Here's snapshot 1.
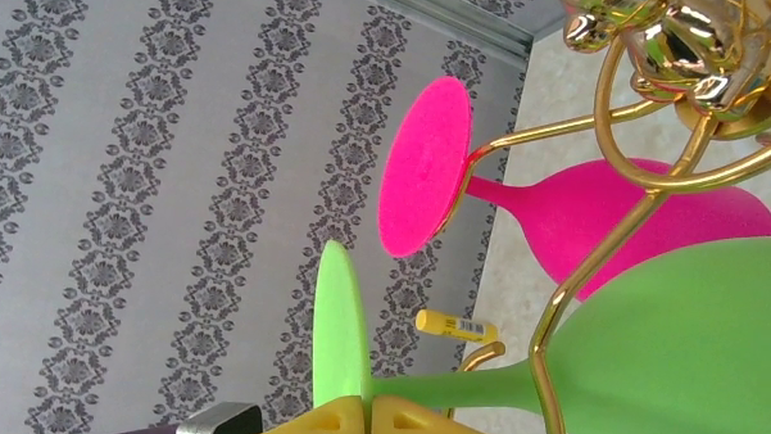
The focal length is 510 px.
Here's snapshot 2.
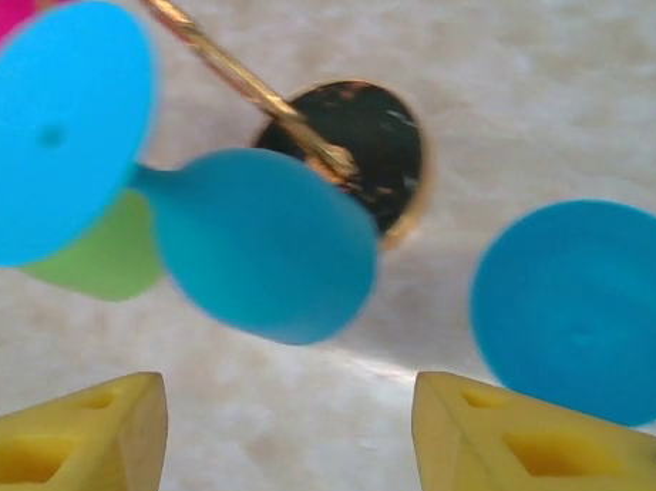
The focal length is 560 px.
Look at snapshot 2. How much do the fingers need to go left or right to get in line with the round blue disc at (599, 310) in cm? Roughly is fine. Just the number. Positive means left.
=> -13
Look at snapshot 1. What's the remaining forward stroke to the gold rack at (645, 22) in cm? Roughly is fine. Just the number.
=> 4
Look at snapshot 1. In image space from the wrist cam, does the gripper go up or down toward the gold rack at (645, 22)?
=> up
